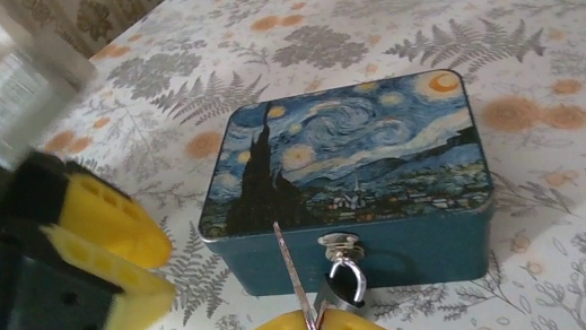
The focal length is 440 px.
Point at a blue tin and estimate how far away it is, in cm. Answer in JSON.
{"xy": [377, 161], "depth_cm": 26.9}
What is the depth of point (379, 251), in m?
0.258
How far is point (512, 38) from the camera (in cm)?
43.9
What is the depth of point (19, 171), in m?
0.194
